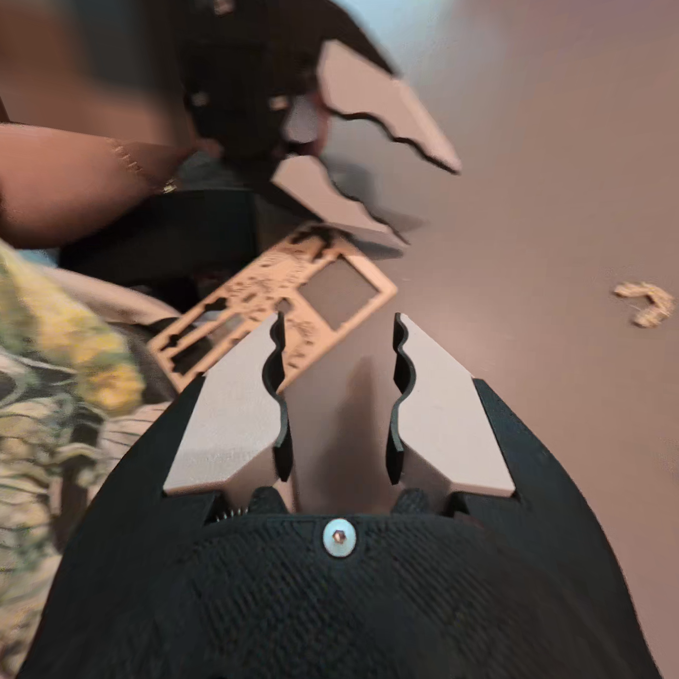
What's the 3D distance the surface at [332, 587] to the surface at [312, 34]? Answer in a sentence.
The surface at [332, 587] and the surface at [312, 34] are 0.219 m apart.
How far does the camera sit from the surface at [451, 34]? Answer in a sentence.
The surface at [451, 34] appears at a camera distance of 0.287 m.
How far do you reckon the surface at [203, 446] is from the surface at [235, 379]? Answer in a sentence.
The estimated distance from the surface at [235, 379] to the surface at [203, 446] is 0.024 m.
What's the depth to the surface at [332, 587]? Answer in a sentence.
Relative to the camera, the surface at [332, 587] sits at a depth of 0.044 m.
Give the depth of the surface at [115, 462] relative to the camera. Answer in a sentence.
The camera sees the surface at [115, 462] at a depth of 0.140 m.
Which has the lower depth value, the surface at [235, 379] or the surface at [366, 197]? Answer in a sentence.
In the comparison between the surface at [235, 379] and the surface at [366, 197], the closer to the camera is the surface at [235, 379].
